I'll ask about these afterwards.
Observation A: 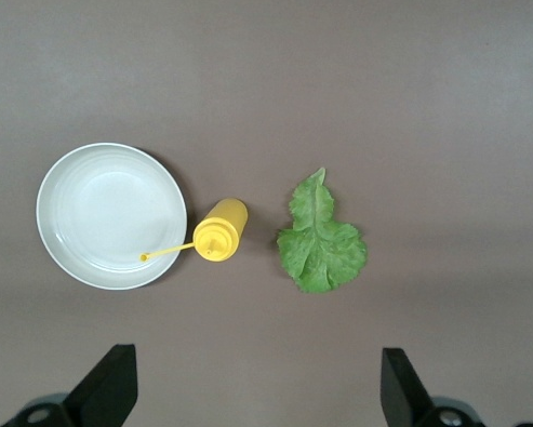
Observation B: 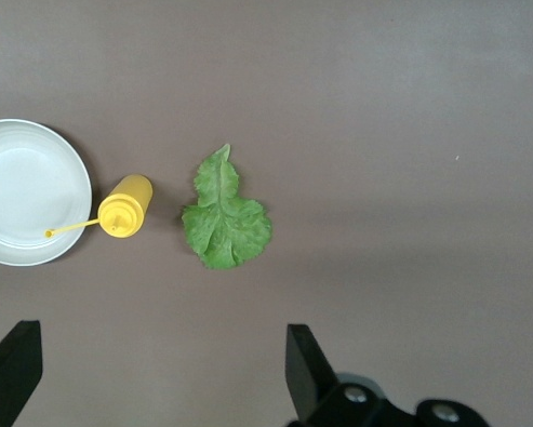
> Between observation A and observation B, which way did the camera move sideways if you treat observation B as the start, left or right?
Left.
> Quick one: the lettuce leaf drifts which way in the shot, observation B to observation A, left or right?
Right.
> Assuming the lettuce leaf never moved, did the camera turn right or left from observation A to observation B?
Right.
